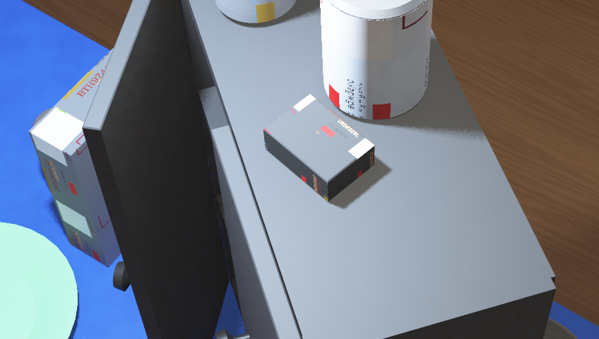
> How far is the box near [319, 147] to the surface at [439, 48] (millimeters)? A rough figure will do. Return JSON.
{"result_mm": 139}
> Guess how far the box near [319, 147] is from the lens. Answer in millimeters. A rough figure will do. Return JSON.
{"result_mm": 787}
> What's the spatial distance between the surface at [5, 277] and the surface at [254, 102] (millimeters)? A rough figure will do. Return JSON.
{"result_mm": 634}
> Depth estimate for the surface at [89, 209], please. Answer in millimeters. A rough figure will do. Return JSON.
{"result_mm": 1277}
